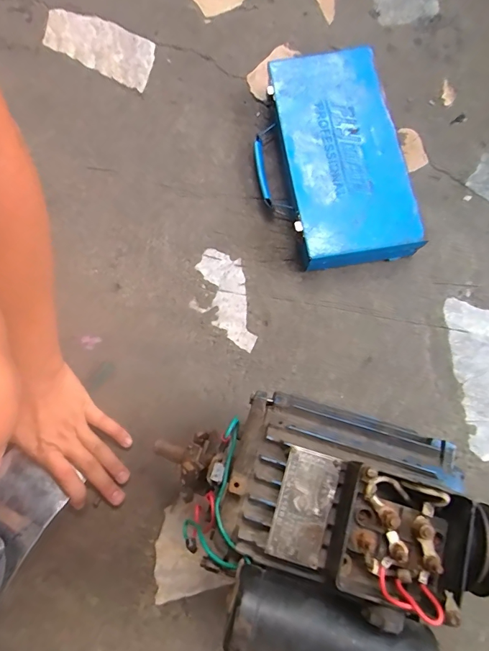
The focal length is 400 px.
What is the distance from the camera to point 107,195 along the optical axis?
56.6 cm

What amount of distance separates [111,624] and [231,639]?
0.250 metres

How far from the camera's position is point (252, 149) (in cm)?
56.9

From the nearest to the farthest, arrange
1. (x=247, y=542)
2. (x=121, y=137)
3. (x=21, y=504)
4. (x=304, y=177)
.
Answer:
(x=247, y=542) < (x=21, y=504) < (x=304, y=177) < (x=121, y=137)

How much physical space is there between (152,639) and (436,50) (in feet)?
2.867

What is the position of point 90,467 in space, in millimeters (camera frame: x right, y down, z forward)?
(-176, 162, 457)

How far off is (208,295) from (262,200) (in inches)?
6.09

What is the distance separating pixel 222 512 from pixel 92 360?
28.1cm

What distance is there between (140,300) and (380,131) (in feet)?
1.282

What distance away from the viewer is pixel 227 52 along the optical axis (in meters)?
0.630

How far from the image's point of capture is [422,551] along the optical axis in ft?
0.930

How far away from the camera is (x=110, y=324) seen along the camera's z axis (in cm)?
52.5

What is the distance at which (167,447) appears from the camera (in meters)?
0.397

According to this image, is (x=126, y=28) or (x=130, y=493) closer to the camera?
(x=130, y=493)

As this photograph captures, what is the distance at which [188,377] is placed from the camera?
1.657 feet

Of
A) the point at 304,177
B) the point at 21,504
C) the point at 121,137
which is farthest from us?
the point at 121,137

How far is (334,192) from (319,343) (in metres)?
0.192

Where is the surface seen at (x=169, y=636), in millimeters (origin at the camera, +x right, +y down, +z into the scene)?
(-81, 335, 432)

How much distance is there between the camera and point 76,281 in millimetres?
530

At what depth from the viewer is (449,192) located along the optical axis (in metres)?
0.564

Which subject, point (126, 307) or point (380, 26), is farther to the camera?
point (380, 26)

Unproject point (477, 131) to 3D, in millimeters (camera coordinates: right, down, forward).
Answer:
(369, -308, 634)

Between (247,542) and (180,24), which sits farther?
(180,24)
